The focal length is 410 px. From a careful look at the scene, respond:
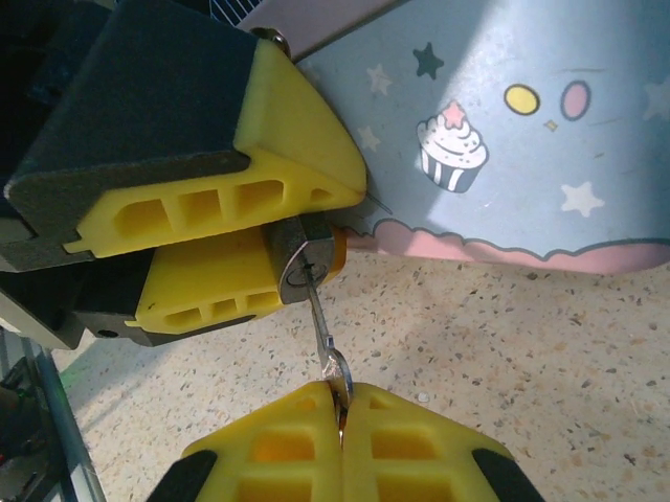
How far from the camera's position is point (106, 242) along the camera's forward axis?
0.08m

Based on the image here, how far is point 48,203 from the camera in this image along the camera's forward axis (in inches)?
2.69

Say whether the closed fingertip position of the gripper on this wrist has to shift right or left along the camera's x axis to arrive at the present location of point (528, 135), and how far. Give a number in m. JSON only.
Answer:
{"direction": "right", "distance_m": 0.031}

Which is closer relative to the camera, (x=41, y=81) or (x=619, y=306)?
(x=41, y=81)

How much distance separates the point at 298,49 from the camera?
0.10 m

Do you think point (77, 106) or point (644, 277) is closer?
point (77, 106)

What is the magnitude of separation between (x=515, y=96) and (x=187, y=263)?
0.09m

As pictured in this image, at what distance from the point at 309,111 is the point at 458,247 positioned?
45 mm

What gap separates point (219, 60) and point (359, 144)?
36 millimetres

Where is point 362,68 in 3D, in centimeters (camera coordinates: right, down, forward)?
(0.6, -3.9, 8.6)

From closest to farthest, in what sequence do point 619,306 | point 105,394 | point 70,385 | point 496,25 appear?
point 496,25
point 619,306
point 105,394
point 70,385

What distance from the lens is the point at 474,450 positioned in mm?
63

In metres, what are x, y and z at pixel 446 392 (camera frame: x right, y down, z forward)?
(0.040, 0.050, 0.149)

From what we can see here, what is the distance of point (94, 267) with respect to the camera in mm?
110

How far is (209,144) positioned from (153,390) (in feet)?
0.75

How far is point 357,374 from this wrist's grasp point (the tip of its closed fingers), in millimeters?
84

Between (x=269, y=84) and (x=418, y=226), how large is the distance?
46 millimetres

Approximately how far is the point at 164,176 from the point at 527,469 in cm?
12.7

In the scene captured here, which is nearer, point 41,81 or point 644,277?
point 41,81

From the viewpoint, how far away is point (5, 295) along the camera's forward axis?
0.287 ft

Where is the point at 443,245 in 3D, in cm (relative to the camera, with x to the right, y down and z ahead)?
(2.5, -0.2, 9.7)

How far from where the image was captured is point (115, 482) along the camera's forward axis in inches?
8.76

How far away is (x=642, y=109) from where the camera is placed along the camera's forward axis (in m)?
0.06

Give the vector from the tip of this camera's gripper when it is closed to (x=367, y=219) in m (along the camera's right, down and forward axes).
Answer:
(0.007, -0.044, 0.016)

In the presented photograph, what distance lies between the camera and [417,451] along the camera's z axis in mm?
73

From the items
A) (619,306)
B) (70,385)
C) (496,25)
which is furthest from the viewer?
(70,385)

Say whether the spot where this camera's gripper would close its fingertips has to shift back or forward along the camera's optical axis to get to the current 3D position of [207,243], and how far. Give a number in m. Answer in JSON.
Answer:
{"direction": "forward", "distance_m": 0.025}
